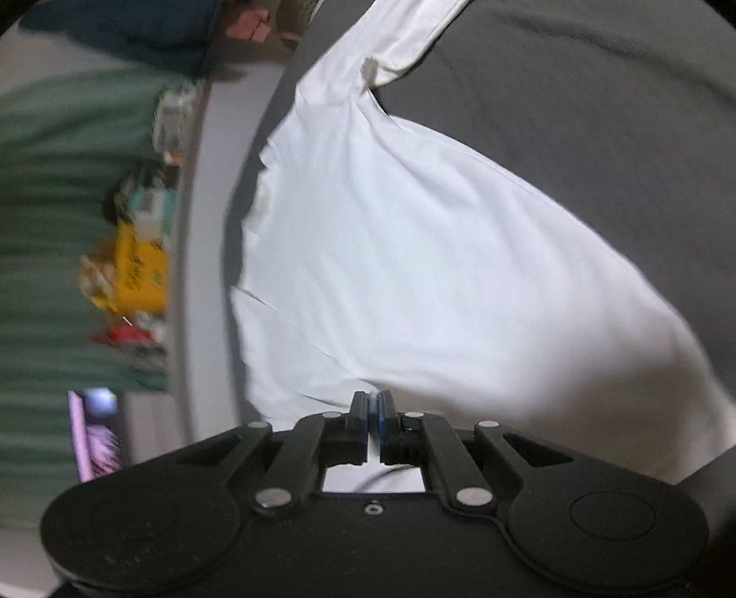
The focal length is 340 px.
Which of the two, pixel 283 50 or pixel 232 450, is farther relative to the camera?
pixel 283 50

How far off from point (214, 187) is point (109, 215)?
744 millimetres

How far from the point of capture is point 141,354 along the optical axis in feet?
3.619

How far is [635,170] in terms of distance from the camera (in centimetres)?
9.8

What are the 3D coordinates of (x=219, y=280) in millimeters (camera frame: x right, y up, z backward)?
(-412, 113, -846)

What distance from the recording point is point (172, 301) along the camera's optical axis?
0.759m

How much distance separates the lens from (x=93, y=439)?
2.316 feet

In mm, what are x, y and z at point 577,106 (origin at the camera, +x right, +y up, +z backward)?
(94, 100, -114)

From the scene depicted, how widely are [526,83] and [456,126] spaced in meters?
0.056

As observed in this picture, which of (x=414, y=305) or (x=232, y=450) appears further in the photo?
(x=414, y=305)

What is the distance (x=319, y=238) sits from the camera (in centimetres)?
34.3

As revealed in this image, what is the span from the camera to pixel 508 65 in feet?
0.465

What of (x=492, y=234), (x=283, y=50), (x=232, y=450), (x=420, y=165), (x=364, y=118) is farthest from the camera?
(x=283, y=50)

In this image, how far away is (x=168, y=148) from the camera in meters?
1.117

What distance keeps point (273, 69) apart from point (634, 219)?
1699 mm

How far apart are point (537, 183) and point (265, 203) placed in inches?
17.46

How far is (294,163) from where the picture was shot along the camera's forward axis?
0.406m

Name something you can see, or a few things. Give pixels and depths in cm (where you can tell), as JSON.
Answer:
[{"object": "sleeve", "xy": [405, 41]}, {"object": "sheet", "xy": [575, 100], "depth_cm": 11.5}, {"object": "T-shirt", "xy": [414, 257], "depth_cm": 22.1}]
